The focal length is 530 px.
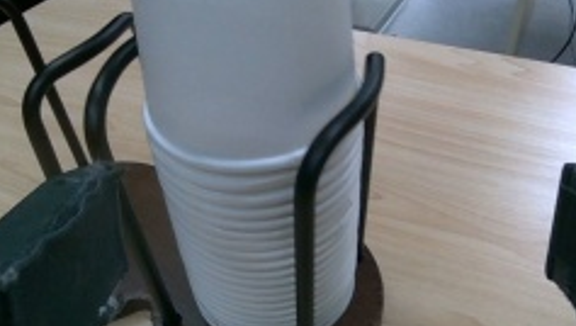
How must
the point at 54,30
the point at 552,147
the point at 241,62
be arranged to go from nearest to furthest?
the point at 241,62, the point at 552,147, the point at 54,30

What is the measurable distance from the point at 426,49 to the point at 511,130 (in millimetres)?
112

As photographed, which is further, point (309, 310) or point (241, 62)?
point (309, 310)

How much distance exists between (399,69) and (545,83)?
105 mm

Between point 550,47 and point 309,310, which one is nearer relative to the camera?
point 309,310

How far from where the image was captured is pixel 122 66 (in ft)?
0.569

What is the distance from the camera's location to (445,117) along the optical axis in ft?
1.162

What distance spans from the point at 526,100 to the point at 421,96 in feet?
0.233

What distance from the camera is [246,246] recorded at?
0.584 ft

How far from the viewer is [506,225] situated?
11.08 inches

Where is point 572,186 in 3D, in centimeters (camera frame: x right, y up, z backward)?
(4.6, -0.4, -8.4)

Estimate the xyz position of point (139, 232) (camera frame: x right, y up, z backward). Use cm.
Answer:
(-5.4, -2.6, -19.6)

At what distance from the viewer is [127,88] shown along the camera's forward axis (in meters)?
0.404

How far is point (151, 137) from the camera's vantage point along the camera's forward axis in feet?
0.560

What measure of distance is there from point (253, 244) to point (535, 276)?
15.7cm

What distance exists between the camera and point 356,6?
195.7cm

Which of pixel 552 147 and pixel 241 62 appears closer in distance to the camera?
pixel 241 62

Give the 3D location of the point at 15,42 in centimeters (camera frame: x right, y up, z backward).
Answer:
(-24.3, 10.8, -47.3)

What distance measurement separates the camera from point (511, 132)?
0.339 metres

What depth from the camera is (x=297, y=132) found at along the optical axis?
153 millimetres

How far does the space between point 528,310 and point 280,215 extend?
14.6 cm

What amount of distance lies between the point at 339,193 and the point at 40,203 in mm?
114

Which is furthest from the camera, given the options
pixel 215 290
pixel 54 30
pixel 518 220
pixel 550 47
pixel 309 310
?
pixel 550 47
